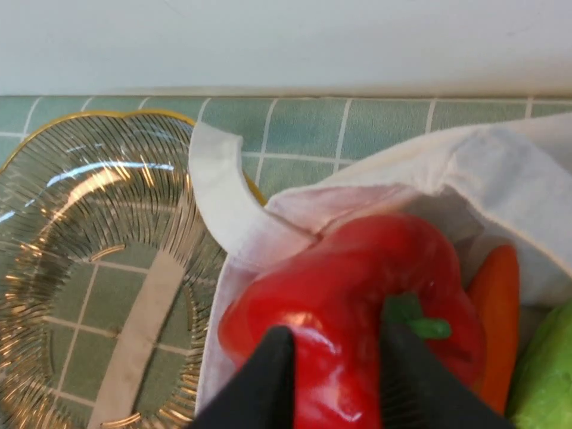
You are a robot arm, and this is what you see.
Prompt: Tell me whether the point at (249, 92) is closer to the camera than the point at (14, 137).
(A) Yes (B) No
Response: (A) Yes

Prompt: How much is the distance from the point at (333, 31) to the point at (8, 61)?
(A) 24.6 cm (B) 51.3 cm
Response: (A) 24.6 cm

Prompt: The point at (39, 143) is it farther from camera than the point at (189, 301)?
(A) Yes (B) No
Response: (A) Yes

